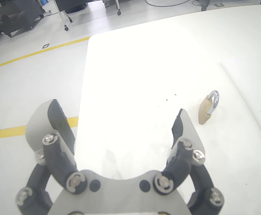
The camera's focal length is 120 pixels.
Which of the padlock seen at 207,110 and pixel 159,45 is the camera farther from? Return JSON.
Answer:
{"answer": "pixel 159,45"}
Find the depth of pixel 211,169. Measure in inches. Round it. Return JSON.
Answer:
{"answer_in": 8}
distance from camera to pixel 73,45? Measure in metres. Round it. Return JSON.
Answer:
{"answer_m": 1.95}
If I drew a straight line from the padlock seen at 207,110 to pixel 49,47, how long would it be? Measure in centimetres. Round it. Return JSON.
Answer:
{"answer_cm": 274}
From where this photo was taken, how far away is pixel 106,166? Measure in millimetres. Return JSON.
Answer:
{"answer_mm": 217}
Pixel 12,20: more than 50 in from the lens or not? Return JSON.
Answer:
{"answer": true}
